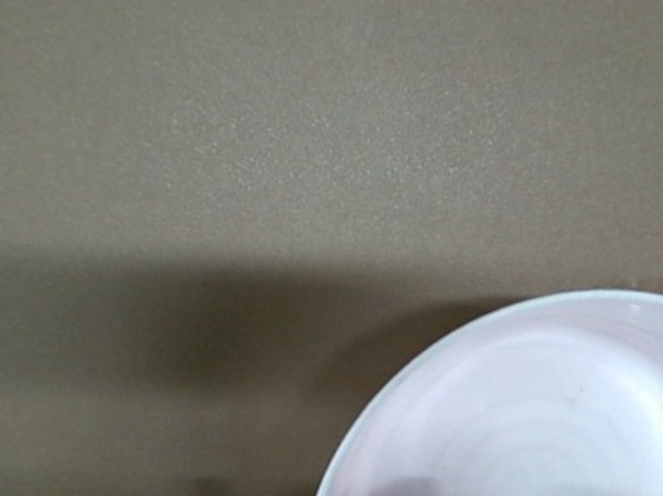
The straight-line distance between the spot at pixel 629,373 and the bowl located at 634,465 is 25 mm.
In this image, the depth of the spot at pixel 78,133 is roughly 176 mm.
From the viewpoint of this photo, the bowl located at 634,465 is 181 mm away.
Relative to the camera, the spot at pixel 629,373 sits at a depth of 179 mm.
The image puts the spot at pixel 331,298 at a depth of 179 mm.
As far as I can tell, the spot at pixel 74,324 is 177 mm from the camera.
